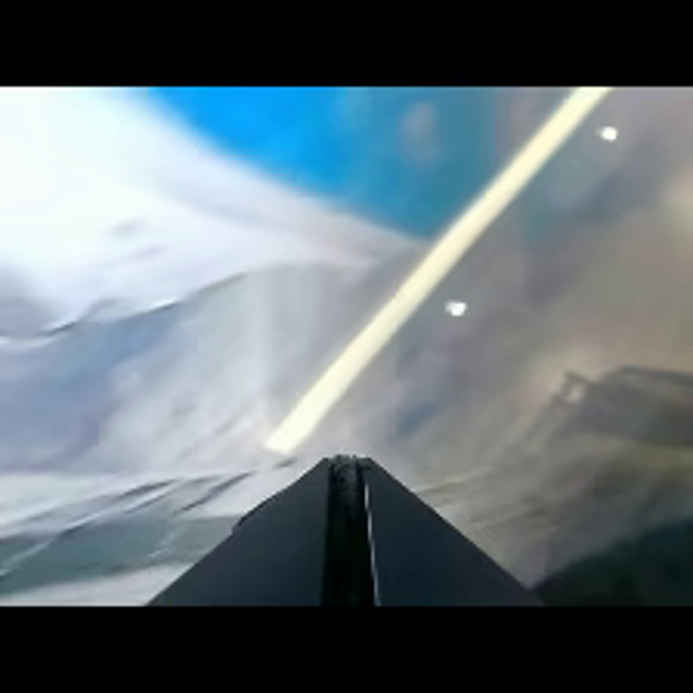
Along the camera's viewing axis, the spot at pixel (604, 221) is 31.7 cm out.
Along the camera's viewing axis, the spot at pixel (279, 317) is 20.7 cm out.
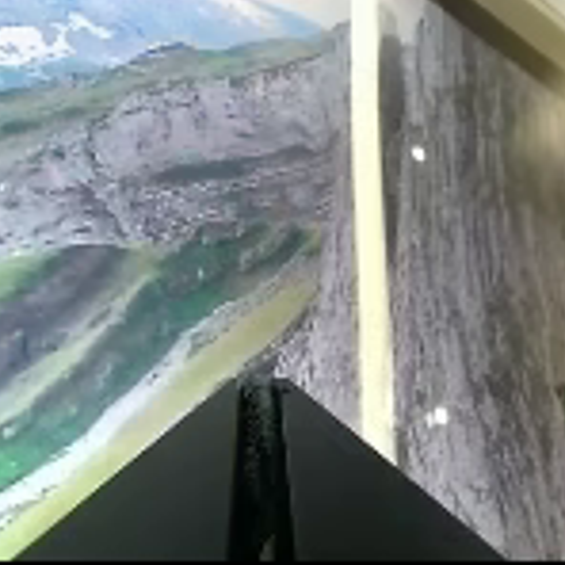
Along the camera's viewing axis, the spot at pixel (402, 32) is 74.3 cm out.
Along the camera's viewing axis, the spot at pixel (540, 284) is 73.1 cm out.
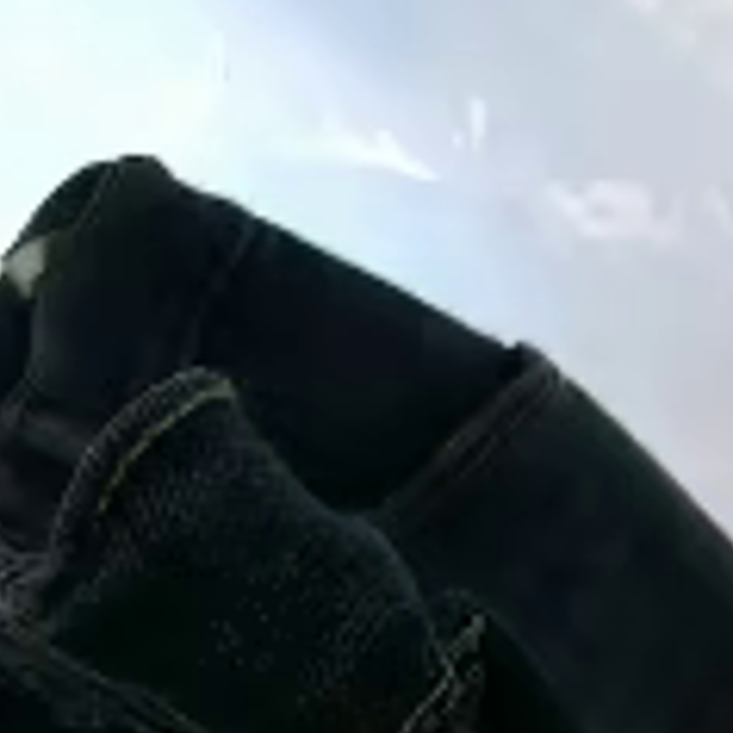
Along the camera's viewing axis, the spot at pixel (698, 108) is 53.2 cm out.
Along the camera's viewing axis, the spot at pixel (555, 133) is 49.2 cm out.
